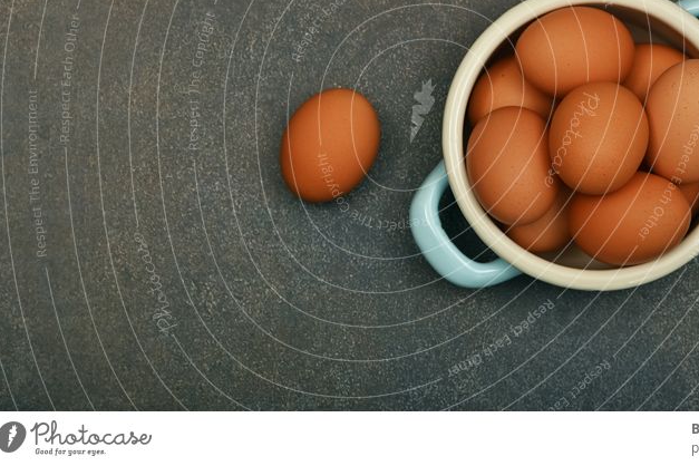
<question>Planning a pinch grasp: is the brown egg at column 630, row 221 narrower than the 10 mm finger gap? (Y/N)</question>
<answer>N.</answer>
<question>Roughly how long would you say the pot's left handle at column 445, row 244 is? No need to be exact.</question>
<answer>Looks like 57 mm.</answer>
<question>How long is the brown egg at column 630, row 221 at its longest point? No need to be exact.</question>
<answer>Best guess, 56 mm.</answer>
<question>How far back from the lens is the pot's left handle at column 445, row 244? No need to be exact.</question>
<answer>It's about 674 mm away.</answer>
